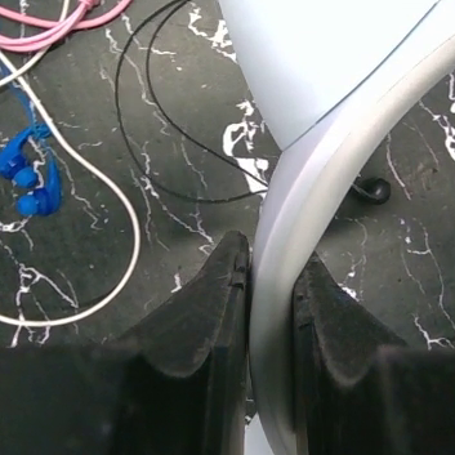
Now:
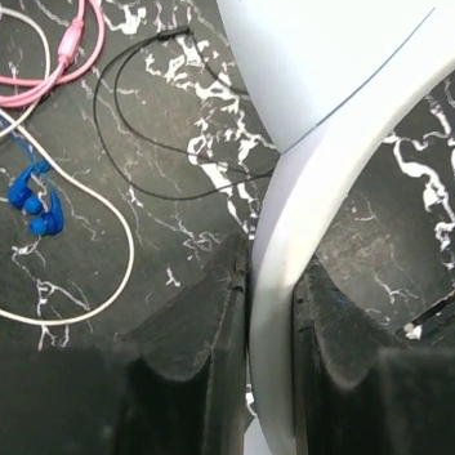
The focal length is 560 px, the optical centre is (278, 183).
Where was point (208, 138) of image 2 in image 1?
[250, 126]
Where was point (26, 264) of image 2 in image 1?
[9, 244]
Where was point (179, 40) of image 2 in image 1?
out of view
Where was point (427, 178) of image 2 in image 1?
out of view
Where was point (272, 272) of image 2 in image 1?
moved
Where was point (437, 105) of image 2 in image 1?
out of view
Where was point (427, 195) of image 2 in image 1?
out of view
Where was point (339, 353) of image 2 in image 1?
on the gripper
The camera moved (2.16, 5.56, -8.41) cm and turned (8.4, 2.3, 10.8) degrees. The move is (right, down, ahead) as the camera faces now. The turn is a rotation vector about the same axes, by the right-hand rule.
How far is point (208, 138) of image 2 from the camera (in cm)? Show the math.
Same point in image 1: (250, 126)
Lens distortion: small
Without the rotation = (250, 126) rotated by (-8.4, -2.3, -10.8) degrees = (225, 216)
Disparity in y = 216 - 138 = 78 px
Pixels from centre = 216 - 183 = 33 px
Depth = (focal length * move down - pixels from centre * move ahead) / disparity = (560 * 5.56 - 33 * (-8.41)) / 78 = (3113.6 - (-277.53)) / 78 = 3391.13 / 78 = 43.5 cm
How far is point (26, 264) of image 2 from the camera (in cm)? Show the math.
Same point in image 1: (9, 244)
Lens distortion: small
Without the rotation = (9, 244) rotated by (-8.4, -2.3, -10.8) degrees = (-4, 386)
Disparity in y = 386 - 264 = 122 px
Pixels from centre = 386 - 183 = 203 px
Depth = (focal length * move down - pixels from centre * move ahead) / disparity = (560 * 5.56 - 203 * (-8.41)) / 122 = (3113.6 - (-1707.23)) / 122 = 4820.83 / 122 = 39.5 cm
